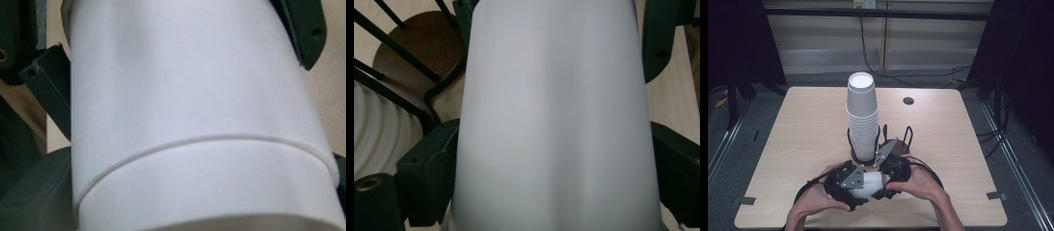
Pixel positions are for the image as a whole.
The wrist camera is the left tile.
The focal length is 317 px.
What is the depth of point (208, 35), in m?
0.065
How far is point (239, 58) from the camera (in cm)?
6.3
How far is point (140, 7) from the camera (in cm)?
7.0
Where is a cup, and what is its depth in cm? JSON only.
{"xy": [195, 118], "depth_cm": 5.6}
